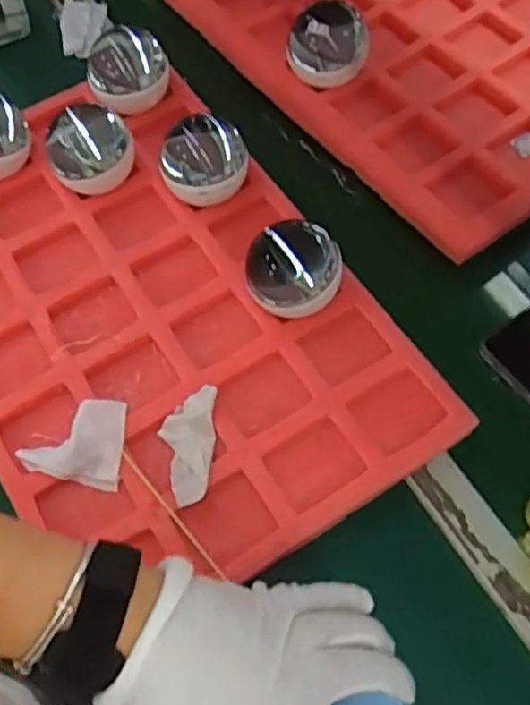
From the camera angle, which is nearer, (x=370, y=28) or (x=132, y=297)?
(x=132, y=297)

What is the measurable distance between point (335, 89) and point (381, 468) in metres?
0.388

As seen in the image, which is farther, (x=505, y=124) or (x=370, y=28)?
(x=370, y=28)

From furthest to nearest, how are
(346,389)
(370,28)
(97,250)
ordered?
(370,28) > (97,250) > (346,389)

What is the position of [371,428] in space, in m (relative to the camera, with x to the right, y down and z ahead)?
(0.083, 0.059, 0.527)

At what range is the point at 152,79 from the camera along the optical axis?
64.5 cm

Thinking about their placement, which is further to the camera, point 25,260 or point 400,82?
point 400,82

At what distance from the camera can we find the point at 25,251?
601mm

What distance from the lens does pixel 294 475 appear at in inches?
20.44

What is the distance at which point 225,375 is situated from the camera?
0.543m

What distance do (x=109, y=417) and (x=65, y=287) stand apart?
0.438ft

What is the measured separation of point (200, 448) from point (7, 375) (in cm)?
17.3

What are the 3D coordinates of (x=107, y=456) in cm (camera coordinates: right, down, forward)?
(-12.0, 8.0, 50.7)

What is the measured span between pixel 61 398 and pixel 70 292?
0.098m

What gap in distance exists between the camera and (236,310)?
58.0 centimetres

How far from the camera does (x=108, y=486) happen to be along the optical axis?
50.9cm

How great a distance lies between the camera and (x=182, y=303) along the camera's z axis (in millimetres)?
575

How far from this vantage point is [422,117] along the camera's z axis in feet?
2.169

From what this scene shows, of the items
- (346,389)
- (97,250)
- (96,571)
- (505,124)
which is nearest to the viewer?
(96,571)

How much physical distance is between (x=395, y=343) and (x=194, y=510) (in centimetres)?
21.5

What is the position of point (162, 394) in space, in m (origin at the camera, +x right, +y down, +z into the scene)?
(-0.082, 0.034, 0.534)

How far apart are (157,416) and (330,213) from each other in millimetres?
316

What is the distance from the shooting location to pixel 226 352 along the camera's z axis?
0.554 metres
